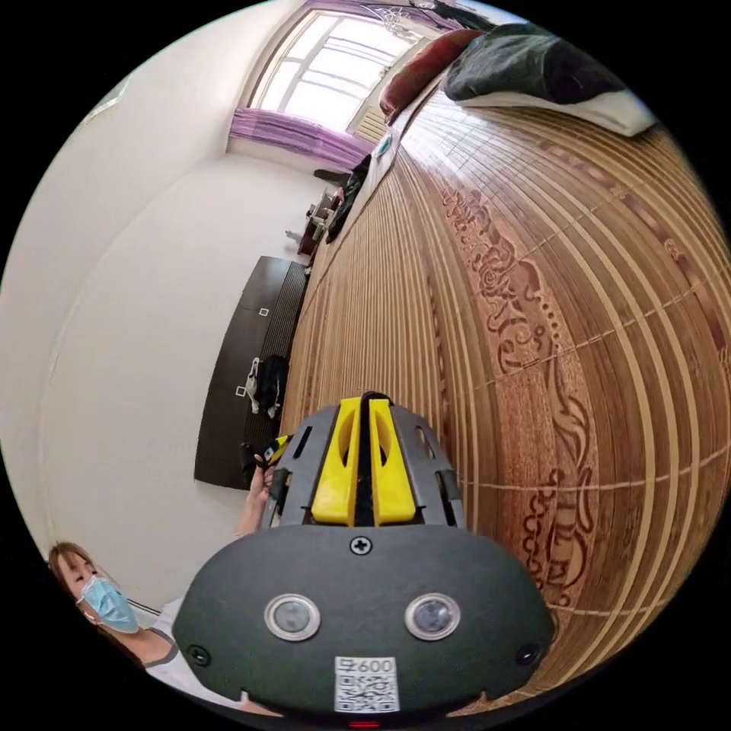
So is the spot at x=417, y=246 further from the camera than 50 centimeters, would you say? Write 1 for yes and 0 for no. 0
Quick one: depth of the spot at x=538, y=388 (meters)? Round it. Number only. 0.10
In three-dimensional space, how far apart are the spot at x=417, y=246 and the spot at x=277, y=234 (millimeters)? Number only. 3064
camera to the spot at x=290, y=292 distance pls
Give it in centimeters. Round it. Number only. 224
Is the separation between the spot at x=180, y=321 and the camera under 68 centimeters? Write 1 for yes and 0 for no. 0
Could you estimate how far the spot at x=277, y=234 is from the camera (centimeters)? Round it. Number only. 246
